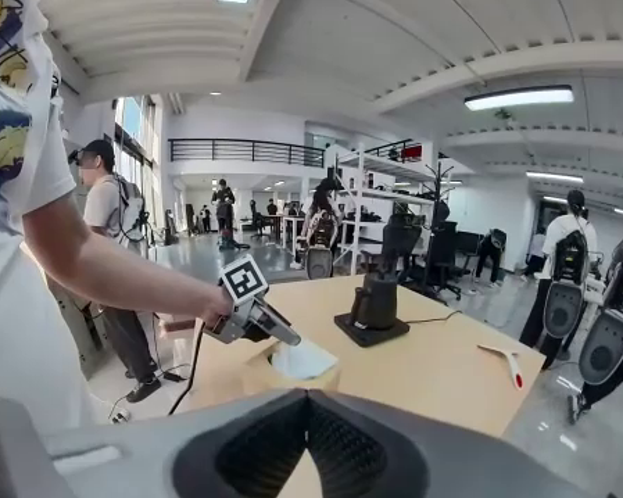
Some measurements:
What's the range from the camera to the point at (x=472, y=300)?
A) 1.97 m
B) 2.81 m
C) 1.39 m
B)
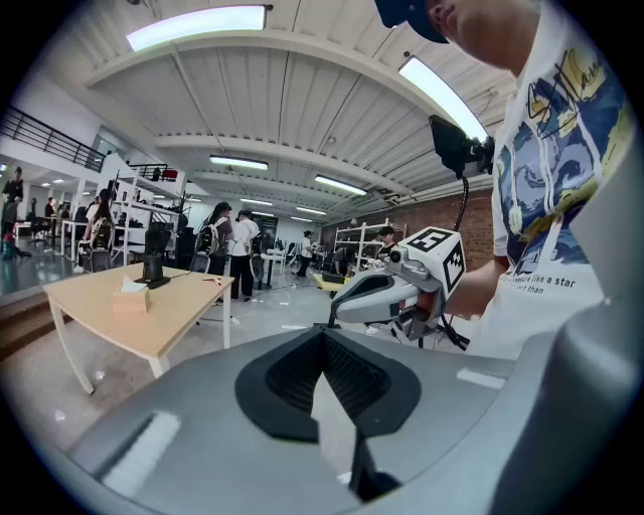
What's the range from the camera to the point at (x=312, y=163)?
A) 2.58 m
B) 4.32 m
A)
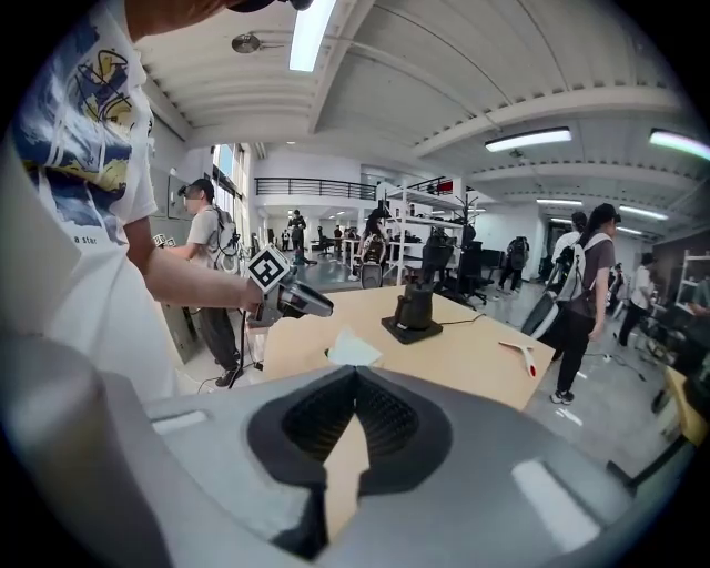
What's the range from the camera to the point at (x=463, y=141)?
A) 2.03 m
B) 3.62 m
A)
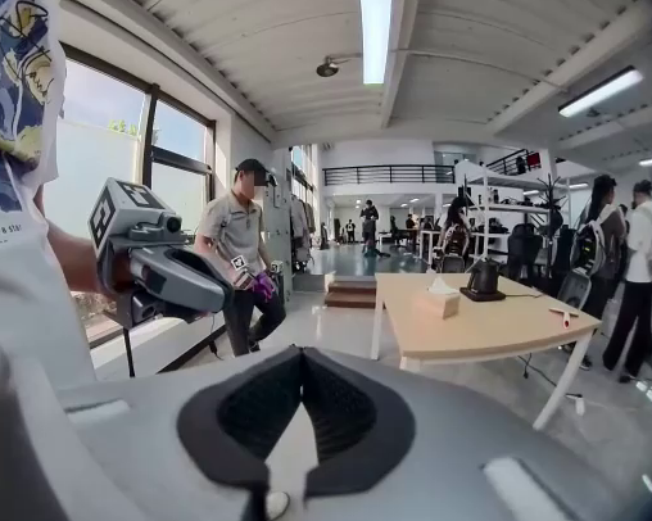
What's the range from the camera to the point at (x=348, y=132)?
A) 2.69 m
B) 5.48 m
A)
